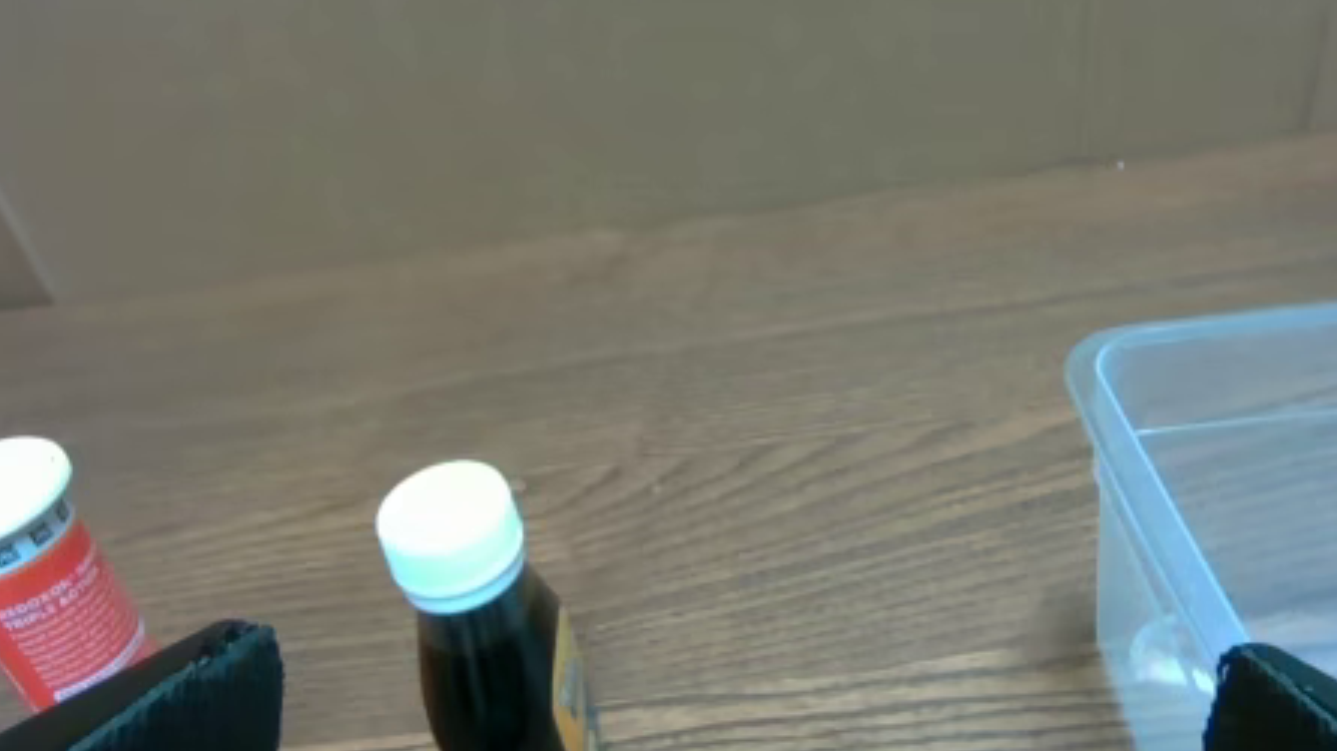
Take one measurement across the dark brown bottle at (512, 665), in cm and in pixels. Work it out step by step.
Actual size ≈ 3.8 cm
Endpoints: (421, 690), (577, 648)
Size in pixels = √((577 - 421)² + (690 - 648)²) = 162 px
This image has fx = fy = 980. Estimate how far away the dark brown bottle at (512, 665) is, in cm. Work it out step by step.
Distance = focal length · actual size / size in pixels = 980 · 3.8 / 162 = 23.0 cm
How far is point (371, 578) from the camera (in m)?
0.36
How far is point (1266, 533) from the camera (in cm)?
28.6
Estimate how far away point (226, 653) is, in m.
0.09
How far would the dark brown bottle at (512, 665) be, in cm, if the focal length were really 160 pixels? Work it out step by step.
Distance = focal length · actual size / size in pixels = 160 · 3.8 / 162 = 3.8 cm
